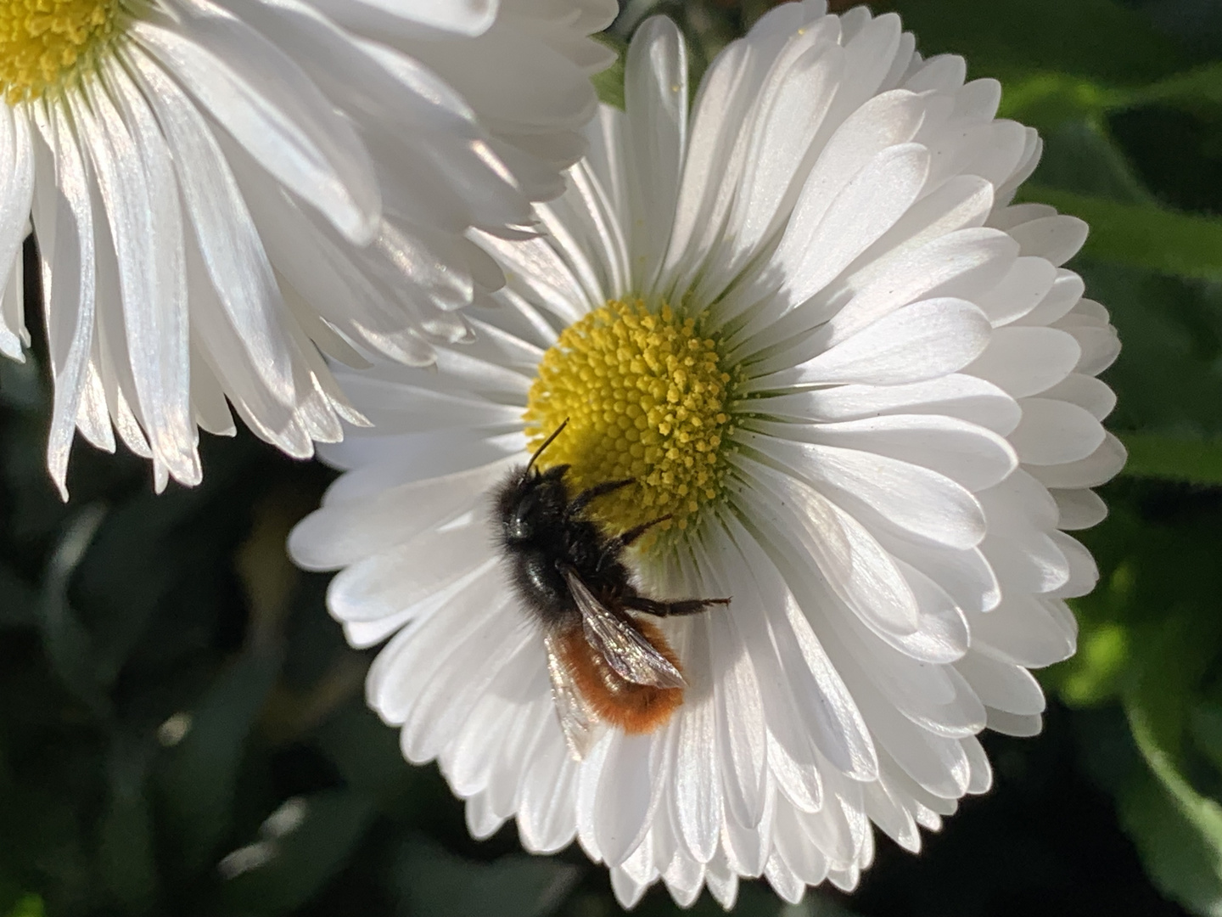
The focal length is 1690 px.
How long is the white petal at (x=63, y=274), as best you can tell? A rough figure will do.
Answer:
15 mm
